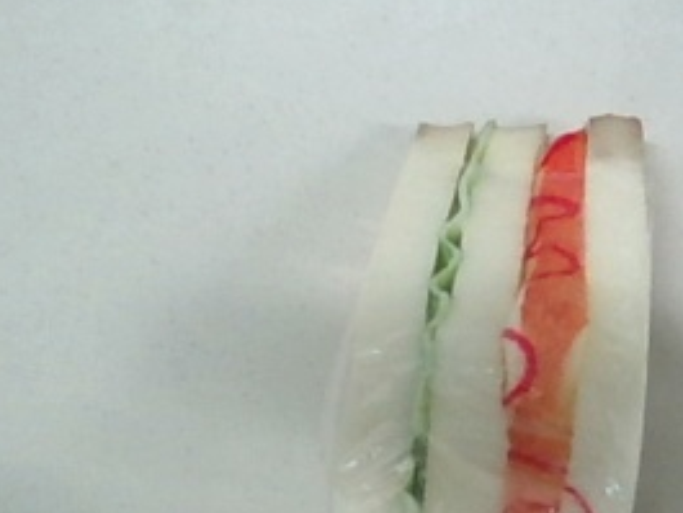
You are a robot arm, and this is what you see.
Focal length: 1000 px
true distance the spot at (189, 243) to the spot at (47, 19) (inches): 2.1
depth of the spot at (47, 19) (inches): 9.2
range to the spot at (238, 204) (inches): 9.1
camera proximity the spot at (426, 338) vs the spot at (673, 292): spot at (426, 338)
range to the spot at (189, 243) (inches): 9.2
the spot at (81, 202) camera distance (inches): 9.4
